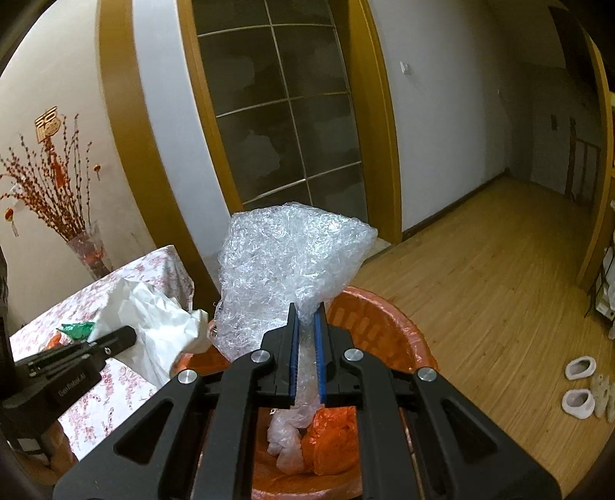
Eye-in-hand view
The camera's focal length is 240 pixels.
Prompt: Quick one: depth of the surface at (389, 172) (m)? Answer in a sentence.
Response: I'd estimate 1.35 m.

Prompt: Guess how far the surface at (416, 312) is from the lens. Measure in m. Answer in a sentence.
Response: Its depth is about 1.11 m.

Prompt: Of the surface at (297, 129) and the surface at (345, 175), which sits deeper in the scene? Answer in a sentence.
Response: I'd go with the surface at (345, 175).

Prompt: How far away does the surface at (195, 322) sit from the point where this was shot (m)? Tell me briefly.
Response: Depth: 0.15 m.

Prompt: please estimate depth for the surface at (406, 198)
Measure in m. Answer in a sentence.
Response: It's 1.51 m away.

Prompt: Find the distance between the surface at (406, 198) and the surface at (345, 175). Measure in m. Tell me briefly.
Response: Approximately 0.45 m.

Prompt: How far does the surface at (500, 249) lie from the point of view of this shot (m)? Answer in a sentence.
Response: I'd say 1.32 m.

